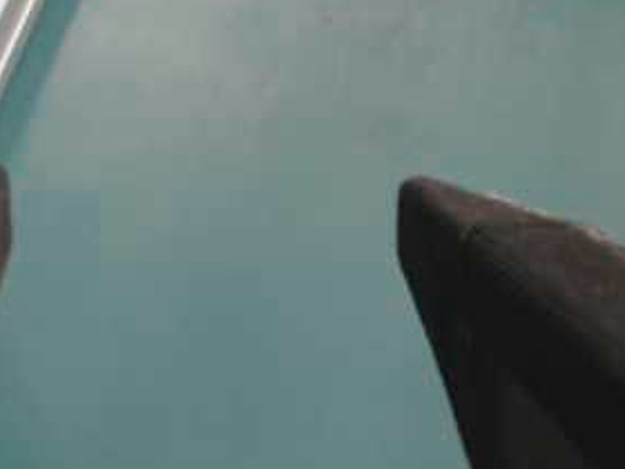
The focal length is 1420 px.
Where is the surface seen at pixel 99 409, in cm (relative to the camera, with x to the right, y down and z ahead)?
(-3.7, 3.1, 24.9)

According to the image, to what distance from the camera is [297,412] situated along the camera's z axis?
0.26m

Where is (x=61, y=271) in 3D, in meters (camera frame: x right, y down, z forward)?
(-0.046, 0.007, 0.261)

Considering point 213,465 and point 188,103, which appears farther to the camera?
point 188,103

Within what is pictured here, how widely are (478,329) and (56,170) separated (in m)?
0.15

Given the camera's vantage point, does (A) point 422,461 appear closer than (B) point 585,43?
Yes

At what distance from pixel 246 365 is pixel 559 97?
0.10 meters

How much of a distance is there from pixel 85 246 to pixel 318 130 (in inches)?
2.18

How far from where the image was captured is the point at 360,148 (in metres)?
0.29

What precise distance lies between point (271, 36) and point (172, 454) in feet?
0.32

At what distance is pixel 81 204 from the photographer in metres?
0.27

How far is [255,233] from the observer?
274 millimetres

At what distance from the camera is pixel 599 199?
29.5cm

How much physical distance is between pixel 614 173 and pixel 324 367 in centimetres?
8.0

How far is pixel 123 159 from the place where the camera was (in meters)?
0.28

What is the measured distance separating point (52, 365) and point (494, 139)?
105mm

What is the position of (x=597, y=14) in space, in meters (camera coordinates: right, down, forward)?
(0.064, -0.049, 0.322)

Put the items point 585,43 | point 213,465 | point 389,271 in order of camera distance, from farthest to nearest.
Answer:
1. point 585,43
2. point 389,271
3. point 213,465

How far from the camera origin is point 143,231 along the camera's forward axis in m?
0.27

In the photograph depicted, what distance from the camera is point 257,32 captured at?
300 mm

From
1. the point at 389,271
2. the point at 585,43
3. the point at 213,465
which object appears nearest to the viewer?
the point at 213,465

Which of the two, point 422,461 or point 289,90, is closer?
point 422,461

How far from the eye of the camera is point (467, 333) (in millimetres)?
144
